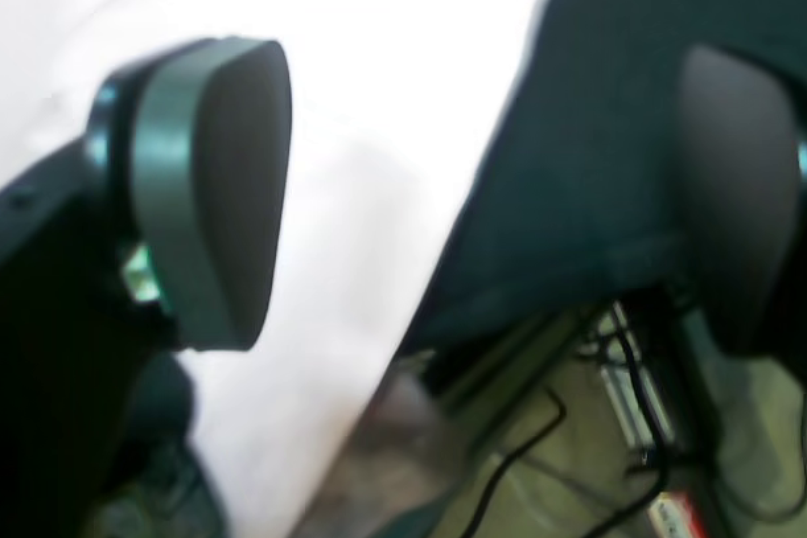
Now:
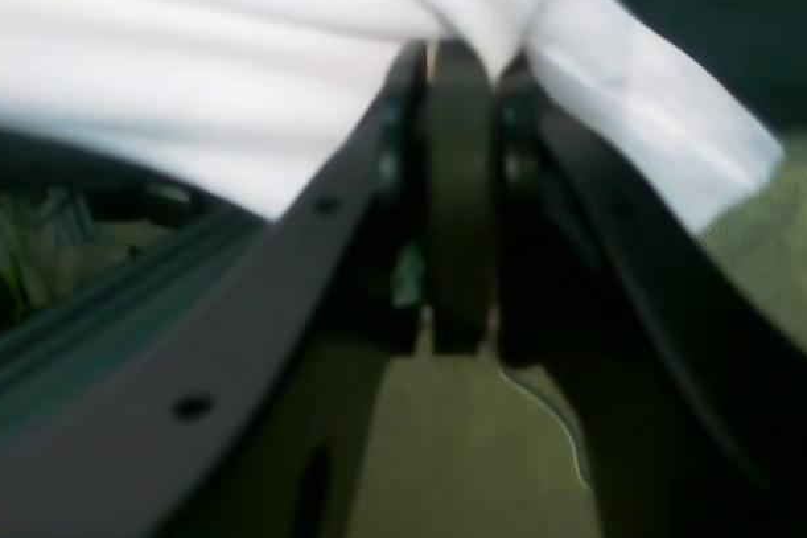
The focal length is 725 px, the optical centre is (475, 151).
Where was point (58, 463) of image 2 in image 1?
on the gripper
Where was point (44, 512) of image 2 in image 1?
on the gripper
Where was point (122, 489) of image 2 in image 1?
on the gripper
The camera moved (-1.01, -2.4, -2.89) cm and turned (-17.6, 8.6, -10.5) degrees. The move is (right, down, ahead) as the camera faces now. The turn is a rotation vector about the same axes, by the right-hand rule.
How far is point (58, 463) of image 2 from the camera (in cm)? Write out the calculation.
Match in image 1: it moves with the camera, so can't triangulate
Depth ≈ 5.2 cm
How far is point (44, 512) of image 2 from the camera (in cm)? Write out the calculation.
Match in image 1: it moves with the camera, so can't triangulate
Depth ≈ 4.8 cm
